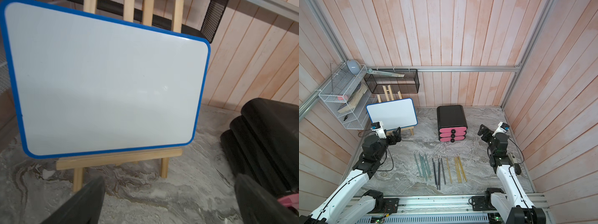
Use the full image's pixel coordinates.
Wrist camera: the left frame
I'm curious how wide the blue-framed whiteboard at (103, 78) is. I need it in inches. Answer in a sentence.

The real-world width of the blue-framed whiteboard at (103, 78) is close to 7.6 inches.

